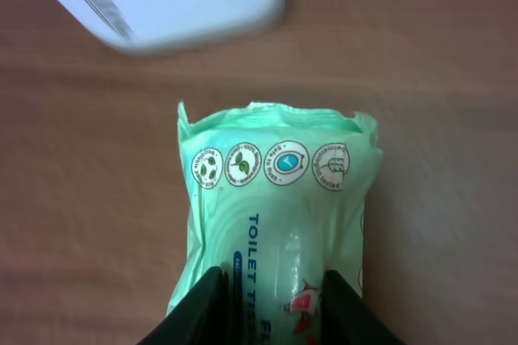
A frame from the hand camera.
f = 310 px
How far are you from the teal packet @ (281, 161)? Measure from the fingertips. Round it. The fingertips are 0.04m from the teal packet @ (281, 161).
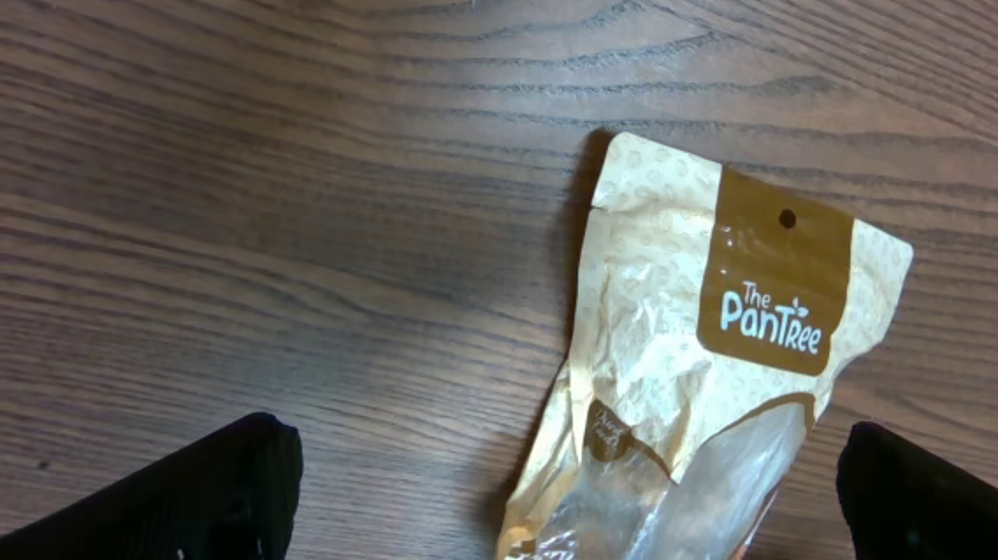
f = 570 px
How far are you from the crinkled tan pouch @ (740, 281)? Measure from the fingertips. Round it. The fingertips are 0.13m from the crinkled tan pouch @ (740, 281).
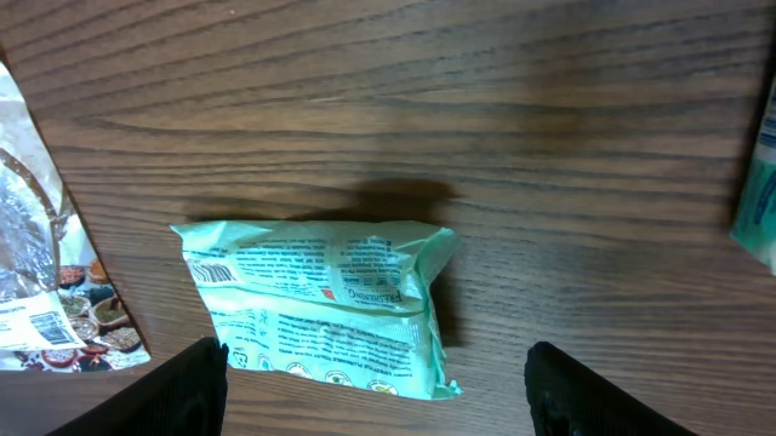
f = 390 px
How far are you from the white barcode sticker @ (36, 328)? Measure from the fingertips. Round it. The fingertips are 0.23m from the white barcode sticker @ (36, 328).
